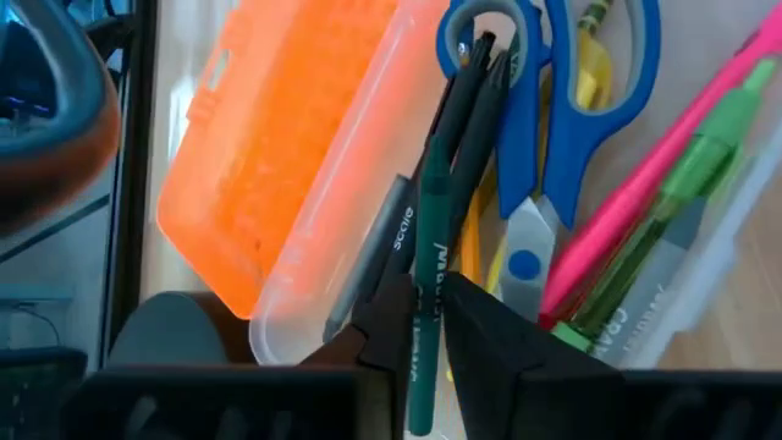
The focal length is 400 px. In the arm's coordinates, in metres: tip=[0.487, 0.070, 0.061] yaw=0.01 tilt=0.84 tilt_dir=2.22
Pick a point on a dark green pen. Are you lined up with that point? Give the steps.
Dark green pen: pixel (430, 318)
Where the gripper would land, going straight down: (501, 308)
Gap right in the image: about 0.004 m
Gap up in the image: about -0.007 m
Image right, in the arm's axes = (cos(yaw), sin(yaw)) = (cos(0.01), sin(0.01)) = (1.000, 0.010)
Image up, in the arm's axes = (-sin(yaw), cos(yaw)) = (-0.010, 1.000)
Move = gap right * image right + gap up * image up = 0.004 * (1.000, 0.010) + (-0.007) * (-0.010, 1.000) = (0.004, -0.007) m
Goal = tip + move = (0.487, 0.070) + (0.004, -0.007) = (0.491, 0.063) m
Distance to move = sqrt(0.004^2 + (-0.007)^2) = 0.008 m
Lined up (within 0.02 m)? 0.008 < 0.02, so yes
